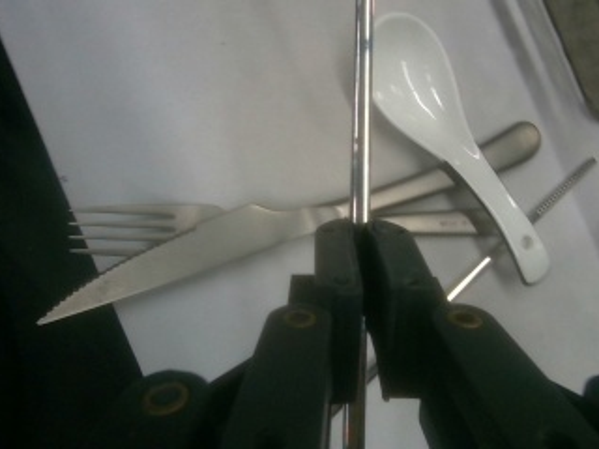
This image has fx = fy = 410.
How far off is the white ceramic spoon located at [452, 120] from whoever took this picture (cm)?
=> 18.0 cm
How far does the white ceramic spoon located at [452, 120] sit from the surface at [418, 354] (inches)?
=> 5.5 in
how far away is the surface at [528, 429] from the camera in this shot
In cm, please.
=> 4.4 cm
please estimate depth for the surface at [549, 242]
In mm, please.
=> 189 mm
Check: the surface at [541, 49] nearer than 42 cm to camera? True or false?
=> true
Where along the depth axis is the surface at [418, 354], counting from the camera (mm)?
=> 71 mm
